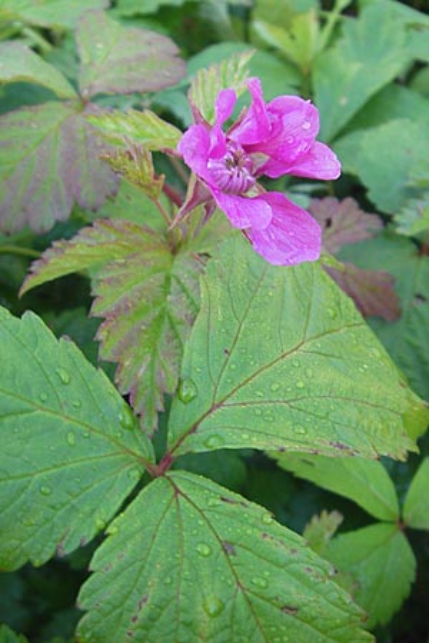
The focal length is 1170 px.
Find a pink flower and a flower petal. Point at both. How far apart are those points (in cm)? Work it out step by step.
Pink flower: pixel (256, 157), depth ≈ 17.8 cm
Flower petal: pixel (286, 233), depth ≈ 17.1 cm
Offset across the image ≈ 1.3 cm
Depth offset = 17.8 - 17.1 = 0.7 cm
Distance = √(offset across the image² + depth offset²) = √(1.3² + 0.7²) = 1.5 cm
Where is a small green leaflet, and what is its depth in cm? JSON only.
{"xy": [133, 303], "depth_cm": 18.6}
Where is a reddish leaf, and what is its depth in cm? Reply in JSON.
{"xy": [343, 222], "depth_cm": 23.2}
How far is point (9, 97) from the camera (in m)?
0.246
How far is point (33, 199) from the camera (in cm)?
21.1
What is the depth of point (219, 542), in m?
0.166
